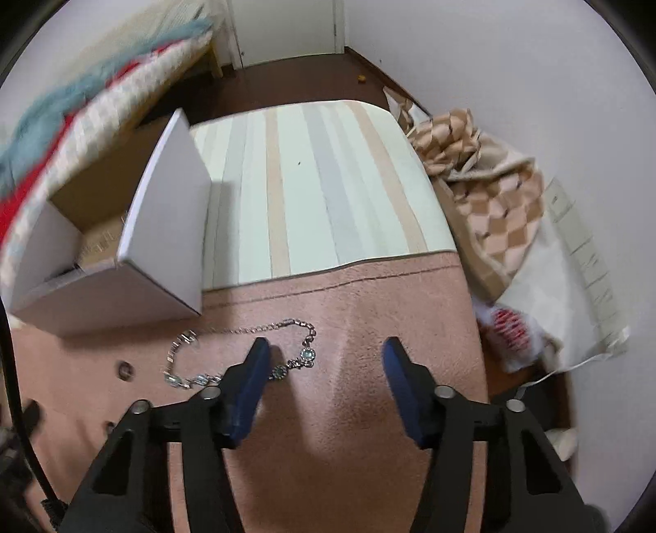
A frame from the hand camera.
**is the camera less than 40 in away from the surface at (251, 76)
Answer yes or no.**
No

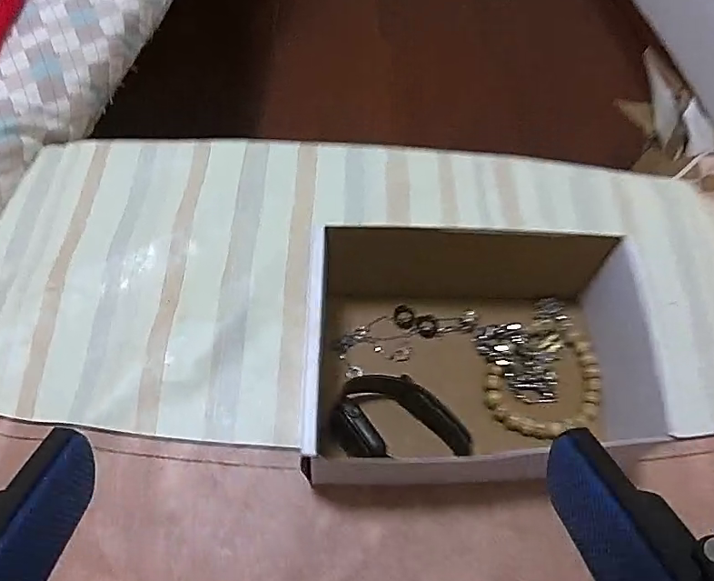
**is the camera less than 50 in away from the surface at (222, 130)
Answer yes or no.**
Yes

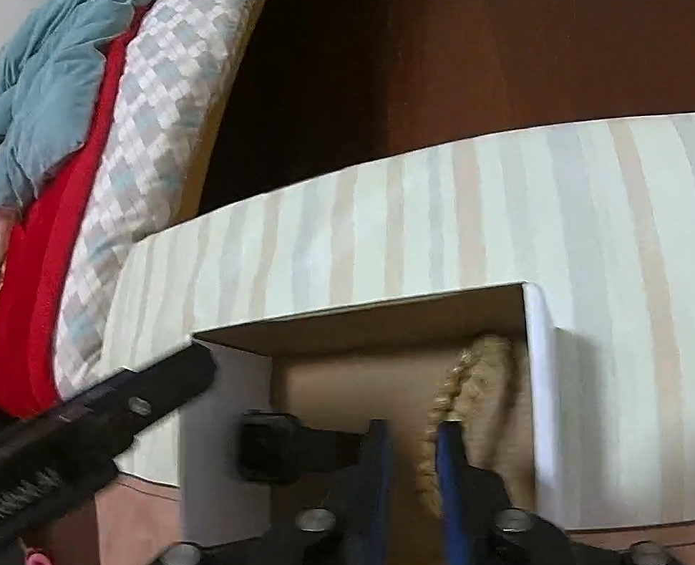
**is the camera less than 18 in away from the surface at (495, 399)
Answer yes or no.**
Yes

